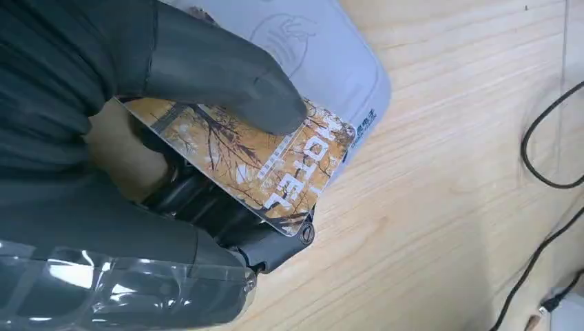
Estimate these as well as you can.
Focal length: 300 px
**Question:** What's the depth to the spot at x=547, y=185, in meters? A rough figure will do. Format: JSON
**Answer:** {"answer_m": 0.33}

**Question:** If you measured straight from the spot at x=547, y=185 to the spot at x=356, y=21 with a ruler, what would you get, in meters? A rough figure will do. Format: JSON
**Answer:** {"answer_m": 0.30}

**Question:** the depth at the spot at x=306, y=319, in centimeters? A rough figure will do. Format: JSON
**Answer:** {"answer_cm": 22}

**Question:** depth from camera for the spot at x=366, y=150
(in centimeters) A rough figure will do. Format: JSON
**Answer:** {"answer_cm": 21}

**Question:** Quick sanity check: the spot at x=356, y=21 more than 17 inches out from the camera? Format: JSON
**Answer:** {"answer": false}

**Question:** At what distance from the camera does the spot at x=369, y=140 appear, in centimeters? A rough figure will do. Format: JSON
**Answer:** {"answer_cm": 21}

